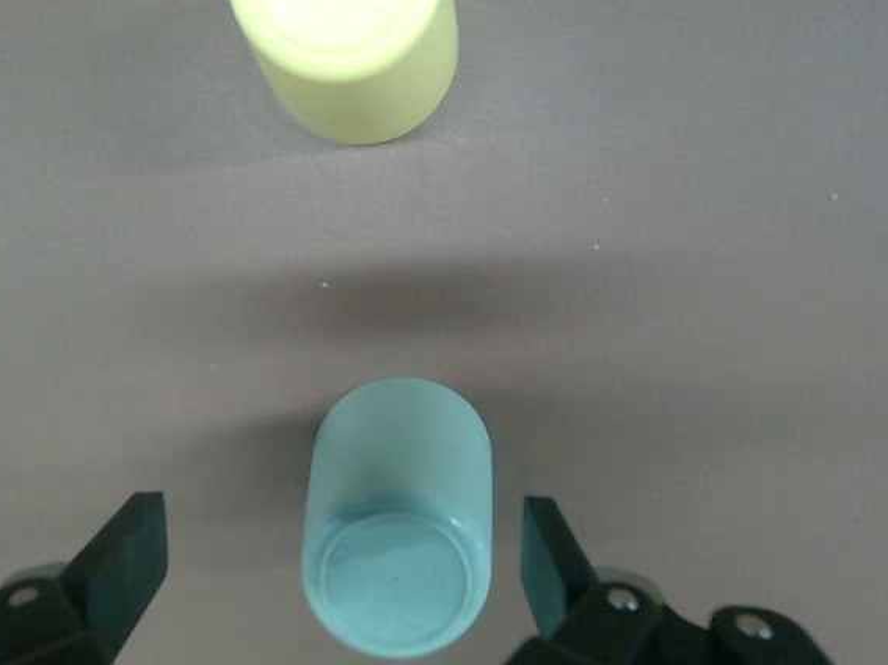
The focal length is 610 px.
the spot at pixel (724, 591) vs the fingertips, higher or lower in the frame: lower
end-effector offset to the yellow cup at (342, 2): 0.1 cm to the left, 13.4 cm up and 0.6 cm forward
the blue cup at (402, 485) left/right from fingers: 1.4 cm to the right
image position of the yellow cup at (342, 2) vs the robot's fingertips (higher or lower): higher
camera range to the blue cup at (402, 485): 17.1 cm
